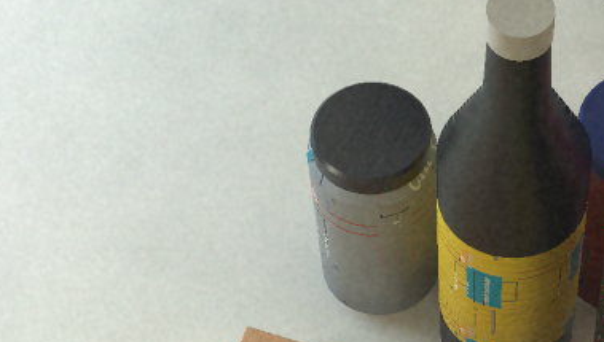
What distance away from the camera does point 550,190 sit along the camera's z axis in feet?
2.801

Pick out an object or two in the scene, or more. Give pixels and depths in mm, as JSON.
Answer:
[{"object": "jar", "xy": [375, 196], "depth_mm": 938}]

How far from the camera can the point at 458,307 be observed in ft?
3.153

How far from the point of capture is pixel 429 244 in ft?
3.289

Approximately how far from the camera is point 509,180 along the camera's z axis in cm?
84.8

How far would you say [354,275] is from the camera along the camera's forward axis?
1.008 m

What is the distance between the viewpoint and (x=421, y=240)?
98.9cm

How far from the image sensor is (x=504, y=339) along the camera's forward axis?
0.965 metres

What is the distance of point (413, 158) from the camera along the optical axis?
3.050ft
